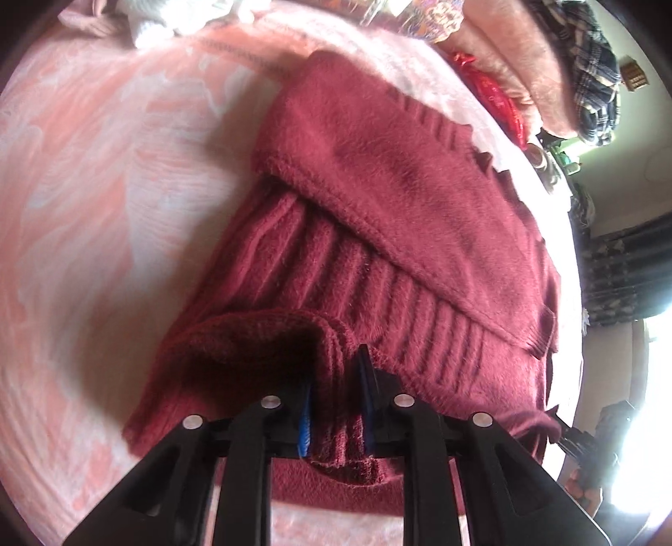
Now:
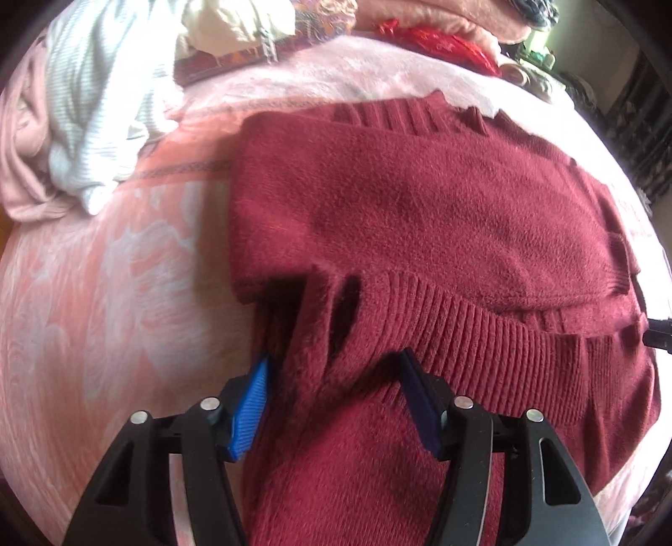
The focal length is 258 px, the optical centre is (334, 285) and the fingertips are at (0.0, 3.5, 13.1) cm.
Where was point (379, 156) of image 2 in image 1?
[407, 138]
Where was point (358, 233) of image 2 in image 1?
[366, 177]
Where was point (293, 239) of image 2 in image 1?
[319, 150]
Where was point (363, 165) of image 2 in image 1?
[393, 136]
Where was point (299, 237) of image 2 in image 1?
[323, 152]
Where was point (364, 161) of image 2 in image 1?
[395, 134]
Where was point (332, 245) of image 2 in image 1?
[344, 172]
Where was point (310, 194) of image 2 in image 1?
[344, 130]
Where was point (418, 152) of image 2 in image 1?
[435, 154]
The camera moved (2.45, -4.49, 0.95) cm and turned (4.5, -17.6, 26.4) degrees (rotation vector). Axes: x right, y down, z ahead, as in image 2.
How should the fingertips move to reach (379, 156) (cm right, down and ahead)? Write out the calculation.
In image 1: (407, 138)
Lens distortion: too large to triangulate
Estimated depth ~ 17.2 cm
Right of the camera ~ 3.3 cm
Down from the camera ~ -9.5 cm
Offset = (right, down, depth) - fingertips = (3.3, -9.5, 17.2) - (0.0, 3.5, 13.1) = (3.3, -13.0, 4.1) cm
Between the fingers? no
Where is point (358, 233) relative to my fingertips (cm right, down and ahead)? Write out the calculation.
In image 1: (366, 177)
Lens distortion: too large to triangulate
Estimated depth ~ 15.6 cm
Right of the camera = (x - centre x) * depth / focal length = (358 - 334) * 15.6 / 258 = 1.5 cm
Down from the camera = (y - centre y) * depth / focal length = (233 - 285) * 15.6 / 258 = -3.1 cm
Offset = (right, down, depth) - fingertips = (1.5, -3.1, 15.6) - (0.0, 3.5, 13.1) = (1.5, -6.6, 2.5) cm
Between the fingers? no
